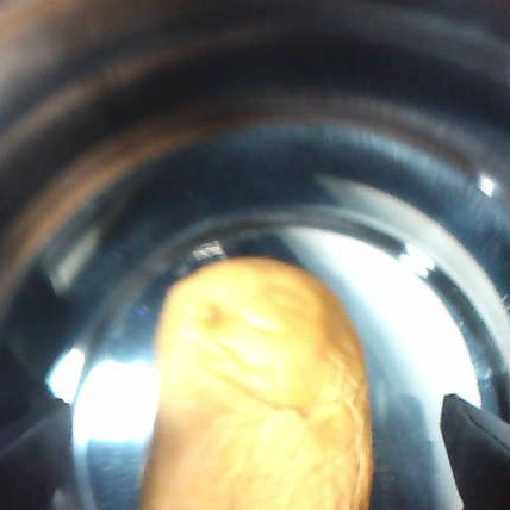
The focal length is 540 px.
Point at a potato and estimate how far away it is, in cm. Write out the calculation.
Pixel: (260, 428)
Endpoints: (156, 414), (369, 414)
Span in the image = 369 - 156 = 213 px
Real span: about 4.2 cm
Depth = focal length * real span / span in the image = 540 * 4.2 / 213 = 10.6 cm
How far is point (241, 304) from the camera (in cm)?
11.0
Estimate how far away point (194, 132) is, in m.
0.141
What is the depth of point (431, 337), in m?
0.167
